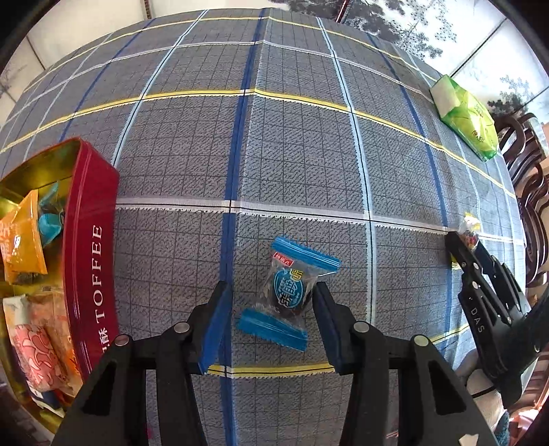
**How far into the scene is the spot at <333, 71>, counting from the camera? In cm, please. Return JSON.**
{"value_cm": 18.4}

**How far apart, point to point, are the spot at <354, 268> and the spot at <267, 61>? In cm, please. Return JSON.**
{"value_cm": 22.1}

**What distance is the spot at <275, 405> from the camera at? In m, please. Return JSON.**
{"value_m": 0.113}

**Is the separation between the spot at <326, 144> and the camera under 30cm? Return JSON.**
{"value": true}

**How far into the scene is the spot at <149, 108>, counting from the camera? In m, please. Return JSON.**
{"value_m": 0.144}

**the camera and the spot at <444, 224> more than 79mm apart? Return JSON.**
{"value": true}

